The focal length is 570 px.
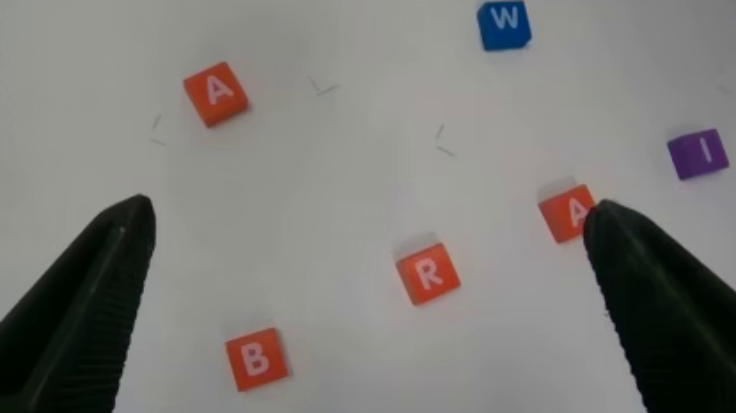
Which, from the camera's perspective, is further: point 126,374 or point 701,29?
point 701,29

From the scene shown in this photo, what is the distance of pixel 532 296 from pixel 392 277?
94 mm

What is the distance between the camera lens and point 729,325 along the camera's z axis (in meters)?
0.092

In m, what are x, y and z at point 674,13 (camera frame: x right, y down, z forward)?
(0.232, -0.146, 0.462)

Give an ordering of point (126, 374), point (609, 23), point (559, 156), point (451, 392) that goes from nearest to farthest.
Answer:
1. point (126, 374)
2. point (451, 392)
3. point (559, 156)
4. point (609, 23)

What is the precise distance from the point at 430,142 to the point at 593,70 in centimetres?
14.0

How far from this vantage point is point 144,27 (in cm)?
36.5

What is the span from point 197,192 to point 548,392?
25.4 cm

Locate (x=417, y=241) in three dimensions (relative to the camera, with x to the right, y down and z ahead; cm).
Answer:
(3.1, 2.3, 37.1)

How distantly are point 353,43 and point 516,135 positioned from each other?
128 millimetres

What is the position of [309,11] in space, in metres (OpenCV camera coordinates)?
(-0.040, -0.132, 0.393)

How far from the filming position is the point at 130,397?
1.017 feet

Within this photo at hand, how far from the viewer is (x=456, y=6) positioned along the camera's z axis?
0.420 meters

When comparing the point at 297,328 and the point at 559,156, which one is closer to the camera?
the point at 297,328

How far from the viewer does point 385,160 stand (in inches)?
14.96

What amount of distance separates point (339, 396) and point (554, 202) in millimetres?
186

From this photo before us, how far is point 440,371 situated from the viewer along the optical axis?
35.4cm

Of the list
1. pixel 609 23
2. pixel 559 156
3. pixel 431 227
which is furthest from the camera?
pixel 609 23

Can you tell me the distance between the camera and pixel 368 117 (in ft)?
1.261

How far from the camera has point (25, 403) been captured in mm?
69

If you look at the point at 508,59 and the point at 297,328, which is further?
the point at 508,59

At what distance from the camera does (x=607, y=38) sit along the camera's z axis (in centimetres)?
44.2

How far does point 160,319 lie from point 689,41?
1.416 ft
